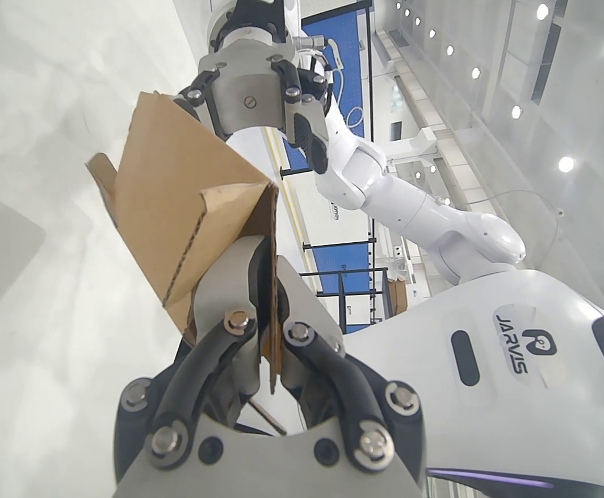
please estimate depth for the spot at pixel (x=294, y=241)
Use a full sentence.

The spot at pixel (x=294, y=241) is at a depth of 149.5 inches.

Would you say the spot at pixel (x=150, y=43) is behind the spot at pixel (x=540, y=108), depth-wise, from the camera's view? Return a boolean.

False

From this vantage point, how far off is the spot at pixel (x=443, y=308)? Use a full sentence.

The z-distance from the camera to the spot at pixel (x=443, y=308) is 16.1 inches.

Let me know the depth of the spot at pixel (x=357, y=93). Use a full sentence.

The spot at pixel (x=357, y=93) sits 104.1 inches from the camera.

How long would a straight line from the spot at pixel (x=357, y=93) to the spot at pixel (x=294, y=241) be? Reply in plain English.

Straight-line distance, the spot at pixel (x=357, y=93) to the spot at pixel (x=294, y=241): 74.7 inches.

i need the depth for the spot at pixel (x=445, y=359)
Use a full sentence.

The z-distance from the camera to the spot at pixel (x=445, y=359) is 14.2 inches.

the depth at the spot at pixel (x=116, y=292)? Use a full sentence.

In this image, the depth of the spot at pixel (x=116, y=292) is roughly 11.5 inches.

